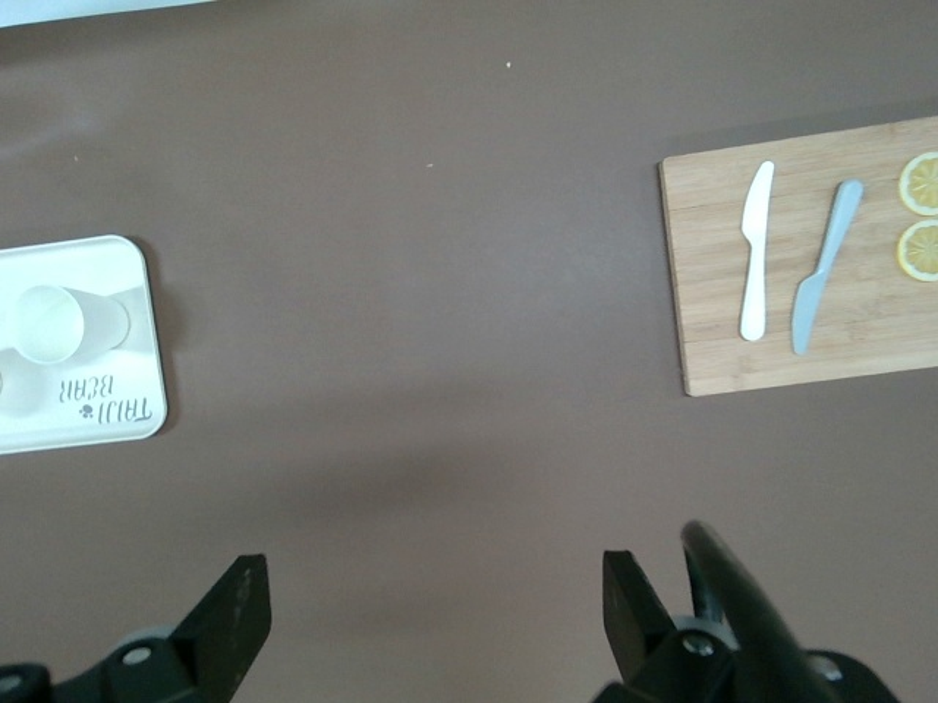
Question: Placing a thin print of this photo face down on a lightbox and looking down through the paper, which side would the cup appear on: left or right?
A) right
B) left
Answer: A) right

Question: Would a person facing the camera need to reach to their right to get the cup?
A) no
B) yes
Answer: B) yes

